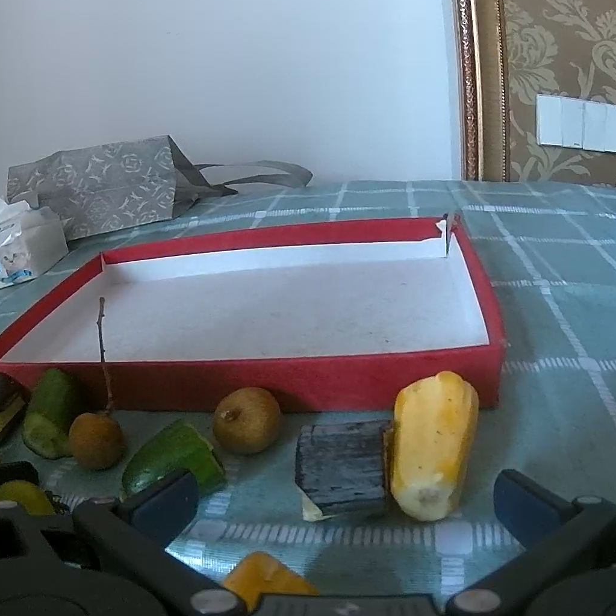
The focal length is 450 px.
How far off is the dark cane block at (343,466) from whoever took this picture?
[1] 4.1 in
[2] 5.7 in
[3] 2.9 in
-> 2
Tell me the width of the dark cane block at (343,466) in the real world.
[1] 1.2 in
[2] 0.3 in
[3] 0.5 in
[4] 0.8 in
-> 1
